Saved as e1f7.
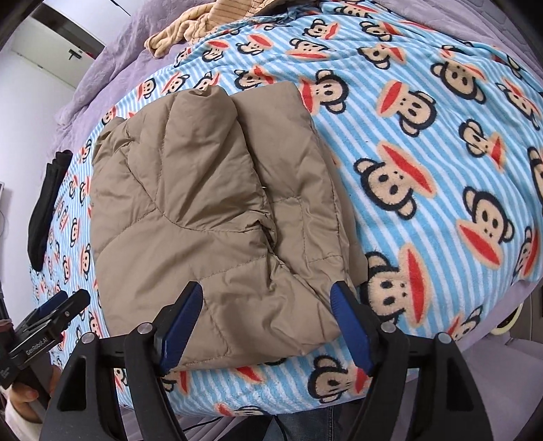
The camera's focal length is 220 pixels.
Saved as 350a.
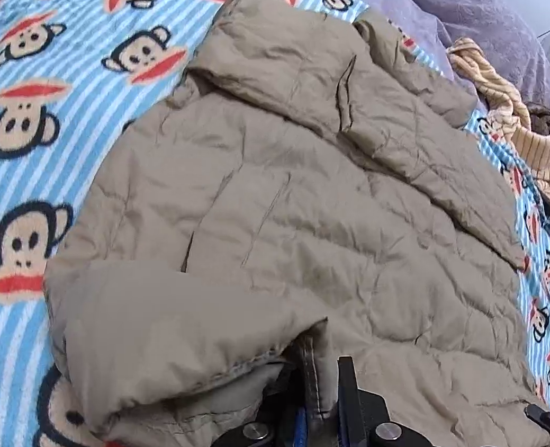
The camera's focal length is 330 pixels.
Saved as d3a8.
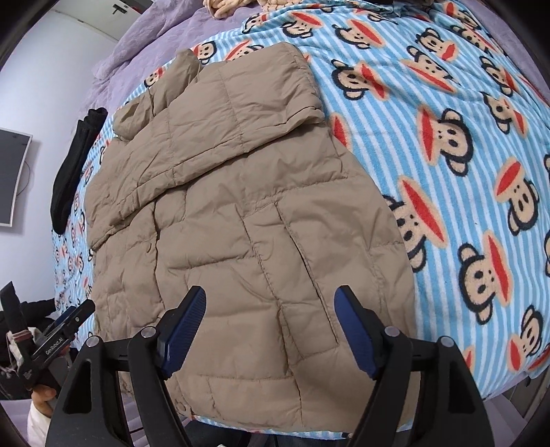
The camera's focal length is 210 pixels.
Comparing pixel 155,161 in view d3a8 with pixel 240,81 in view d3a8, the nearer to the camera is pixel 240,81 in view d3a8.
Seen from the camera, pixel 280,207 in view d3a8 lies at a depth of 19.7 centimeters.
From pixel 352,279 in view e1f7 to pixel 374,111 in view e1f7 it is 19.2 centimeters.
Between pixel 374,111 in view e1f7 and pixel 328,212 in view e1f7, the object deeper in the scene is pixel 374,111 in view e1f7.
